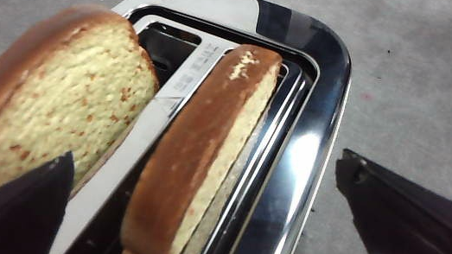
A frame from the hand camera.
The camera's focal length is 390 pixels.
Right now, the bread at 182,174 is 12mm from the gripper tips.
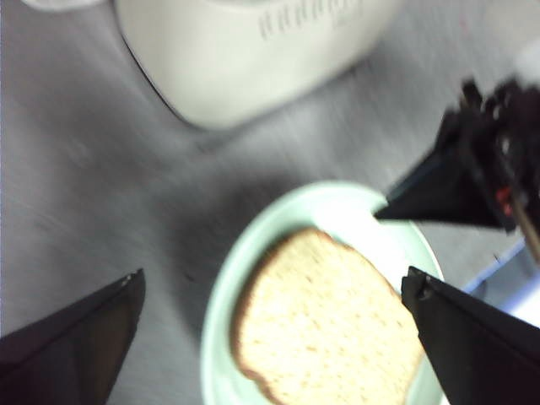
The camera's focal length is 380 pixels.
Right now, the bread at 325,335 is 137mm from the gripper tips.
